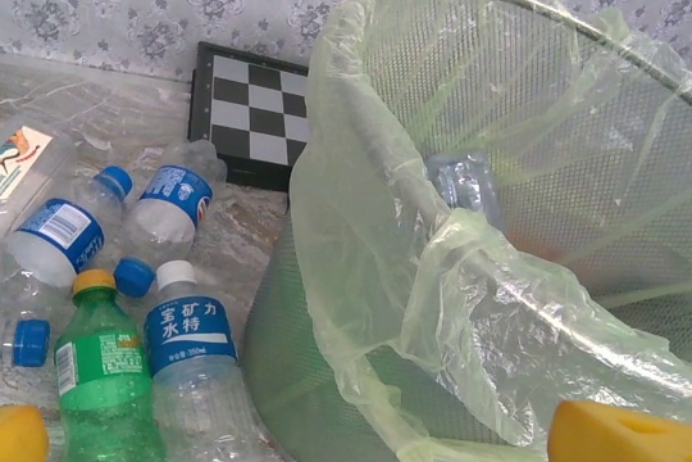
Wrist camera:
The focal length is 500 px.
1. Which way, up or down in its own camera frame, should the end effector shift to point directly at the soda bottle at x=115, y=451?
Down
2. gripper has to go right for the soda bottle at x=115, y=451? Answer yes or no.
No
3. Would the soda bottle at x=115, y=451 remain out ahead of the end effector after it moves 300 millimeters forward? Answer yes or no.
No
